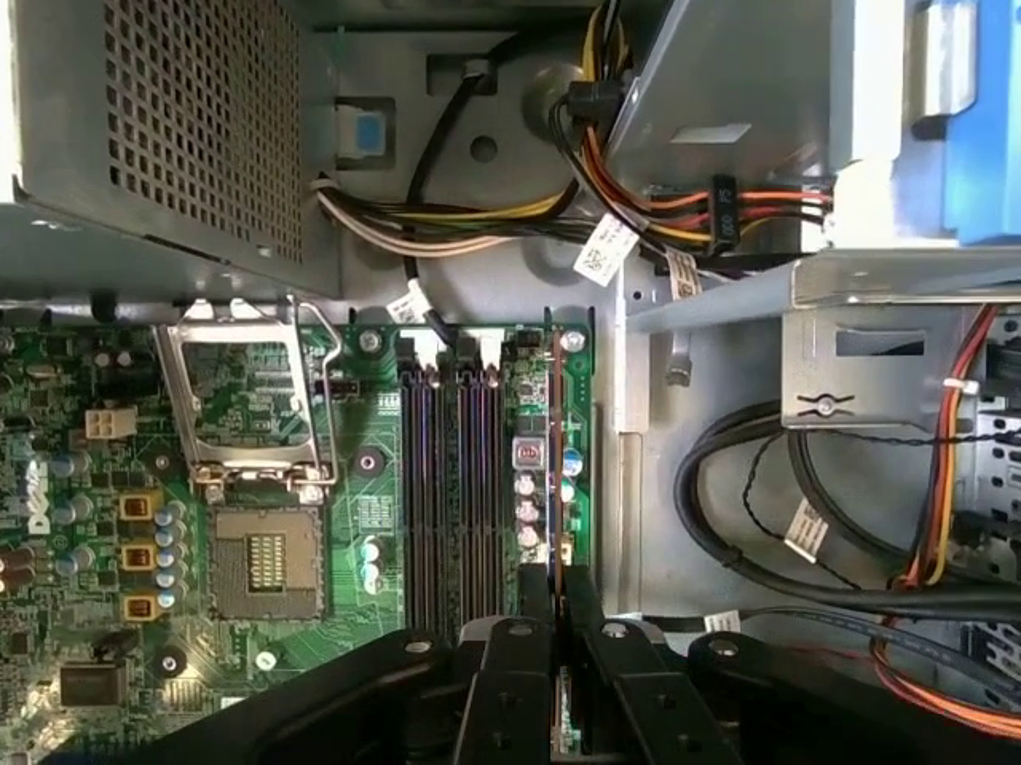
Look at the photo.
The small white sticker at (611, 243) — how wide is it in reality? Best guess: 13 mm.
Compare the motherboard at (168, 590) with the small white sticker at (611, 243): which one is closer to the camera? It looks like the small white sticker is nearer.
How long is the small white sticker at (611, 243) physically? I'd put the small white sticker at (611, 243) at 20 mm.
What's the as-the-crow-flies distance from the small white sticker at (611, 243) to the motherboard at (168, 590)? It's about 198 mm.
